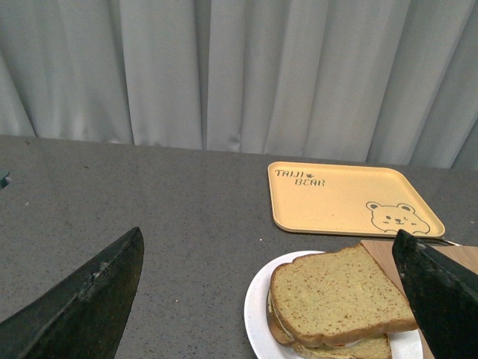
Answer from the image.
(1) Depth reading at the plate at x=261, y=339? Tell me briefly.
Solution: The plate at x=261, y=339 sits about 324mm away.
